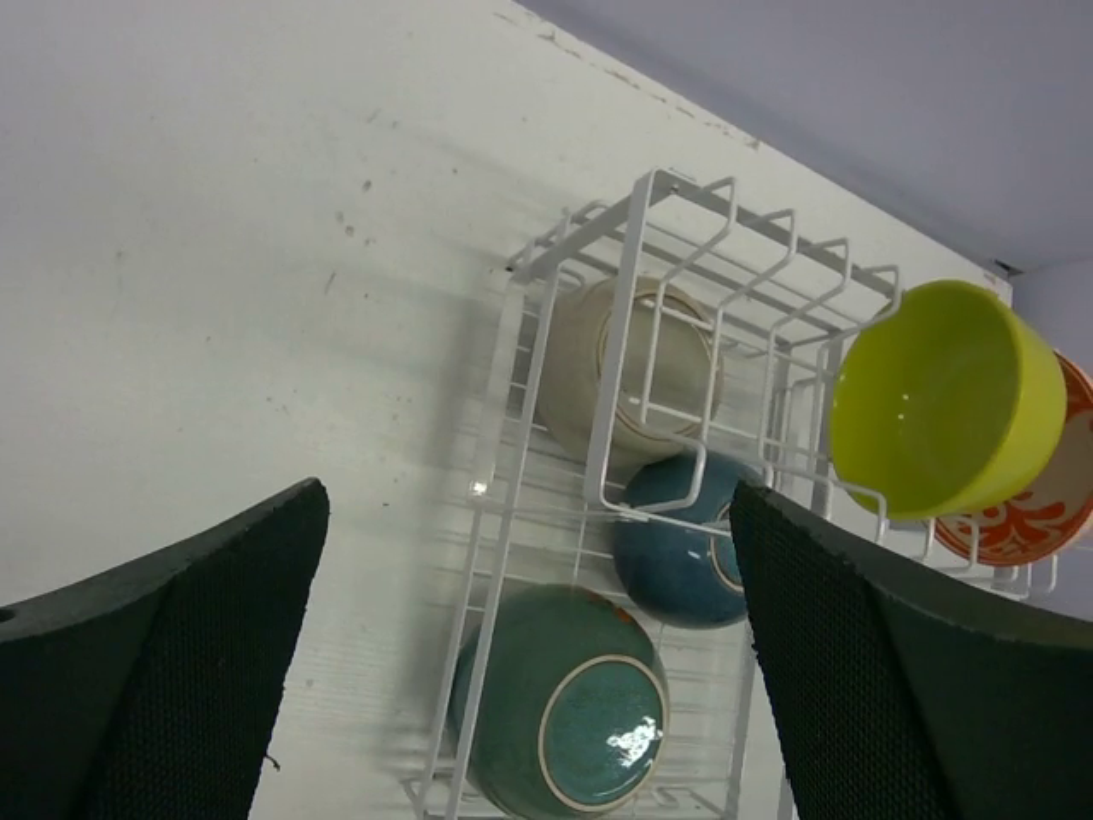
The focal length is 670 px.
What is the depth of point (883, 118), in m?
0.63
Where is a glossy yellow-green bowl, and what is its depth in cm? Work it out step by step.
Location: (950, 393)
Endpoints: (866, 487), (1028, 325)
Span in the image = sqrt((1028 - 866)^2 + (487 - 325)^2) = 229 px
True span ≈ 10.2 cm
Depth = focal length * true span / span in the image = 670 * 10.2 / 229 = 29.8 cm
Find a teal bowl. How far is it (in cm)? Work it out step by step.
Location: (571, 726)
Endpoints: (484, 690), (665, 725)
Span in the image = sqrt((665 - 484)^2 + (725 - 690)^2) = 184 px
True span ≈ 11.6 cm
Depth = focal length * true span / span in the image = 670 * 11.6 / 184 = 42.2 cm
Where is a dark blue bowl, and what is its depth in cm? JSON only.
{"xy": [680, 573], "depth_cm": 45.6}
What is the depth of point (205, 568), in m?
0.10
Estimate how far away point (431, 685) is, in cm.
47.2
